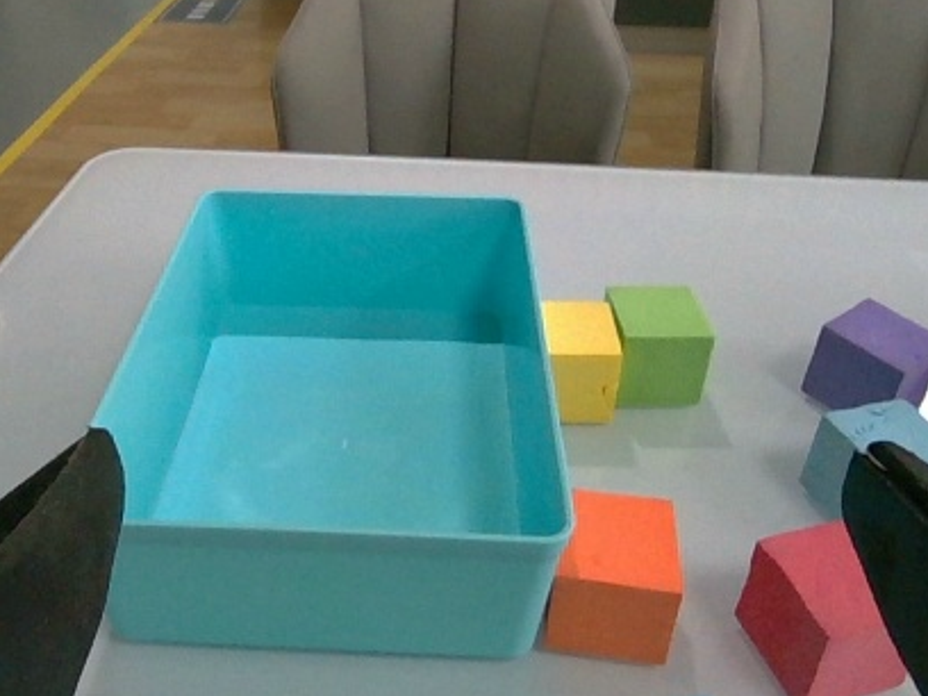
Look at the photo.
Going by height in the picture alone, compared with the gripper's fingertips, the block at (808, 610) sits lower.
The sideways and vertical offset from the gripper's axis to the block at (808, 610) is 7.1 in right and 10.6 in down.
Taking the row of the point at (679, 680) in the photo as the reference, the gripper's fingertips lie above it.
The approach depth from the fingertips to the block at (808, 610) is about 8.0 in.
